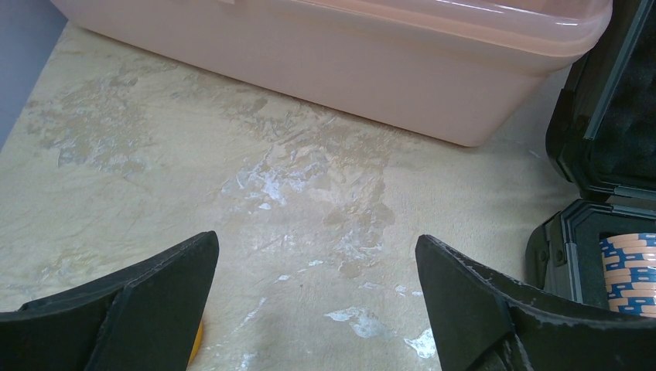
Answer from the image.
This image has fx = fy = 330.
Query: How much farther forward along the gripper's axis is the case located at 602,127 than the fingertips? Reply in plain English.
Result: 6.4 cm from the fingertips.
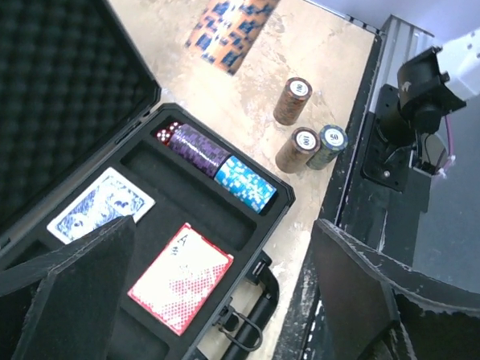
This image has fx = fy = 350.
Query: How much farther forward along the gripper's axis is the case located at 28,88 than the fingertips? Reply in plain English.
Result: 21.7 cm from the fingertips.
